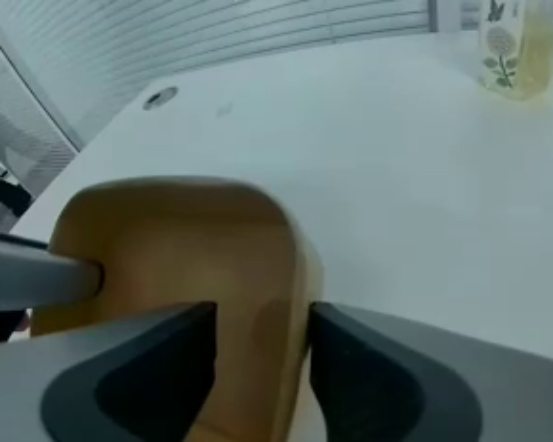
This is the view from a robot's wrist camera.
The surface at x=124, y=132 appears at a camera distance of 382 mm.
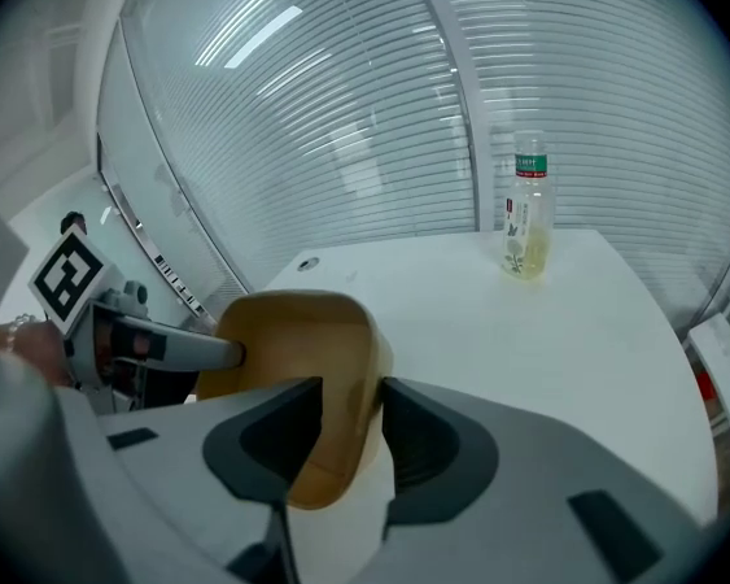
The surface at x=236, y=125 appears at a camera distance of 396 mm.
